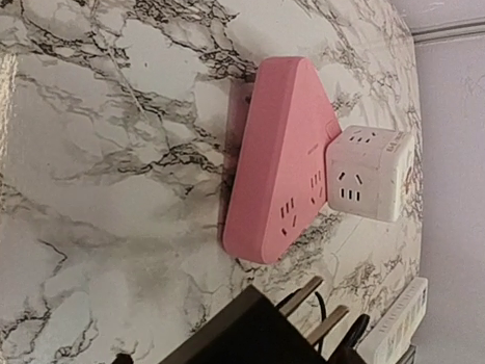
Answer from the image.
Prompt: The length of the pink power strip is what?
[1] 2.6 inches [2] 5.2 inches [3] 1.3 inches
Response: [2]

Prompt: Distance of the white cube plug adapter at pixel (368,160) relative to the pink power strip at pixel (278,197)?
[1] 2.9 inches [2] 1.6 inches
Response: [1]

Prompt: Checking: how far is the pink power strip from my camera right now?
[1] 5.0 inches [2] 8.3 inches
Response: [2]

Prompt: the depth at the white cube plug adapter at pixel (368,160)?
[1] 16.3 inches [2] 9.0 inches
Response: [2]

